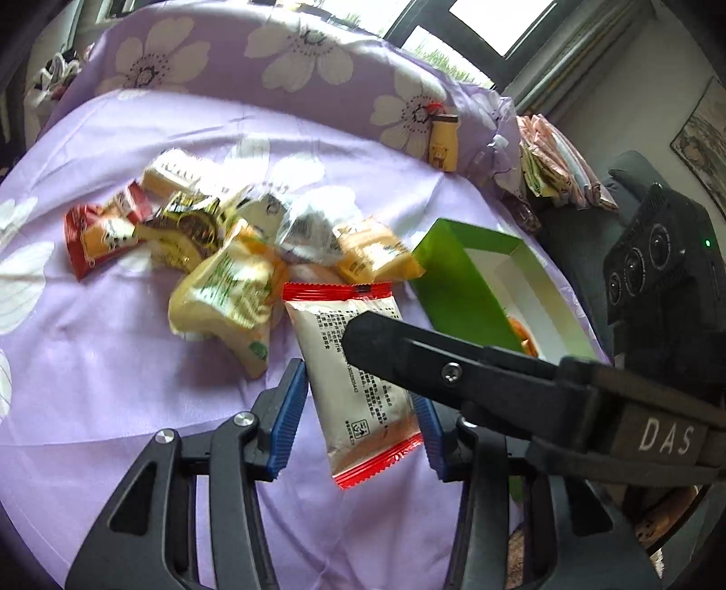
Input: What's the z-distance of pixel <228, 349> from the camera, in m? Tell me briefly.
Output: Seen from the camera, pixel <228, 349> lies at a depth of 0.159 m.
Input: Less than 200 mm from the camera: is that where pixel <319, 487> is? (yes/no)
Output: yes
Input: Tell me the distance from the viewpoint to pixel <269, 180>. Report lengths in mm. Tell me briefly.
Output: Pixel <269, 180> sits 272 mm from the camera.
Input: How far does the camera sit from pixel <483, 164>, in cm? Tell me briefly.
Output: From the lens, pixel <483, 164> is about 60.0 cm away.
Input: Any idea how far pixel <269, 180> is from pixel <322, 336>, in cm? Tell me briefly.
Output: Between pixel <269, 180> and pixel <322, 336>, the distance is 22.6 cm.
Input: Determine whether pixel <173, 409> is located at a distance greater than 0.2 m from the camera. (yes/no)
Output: no
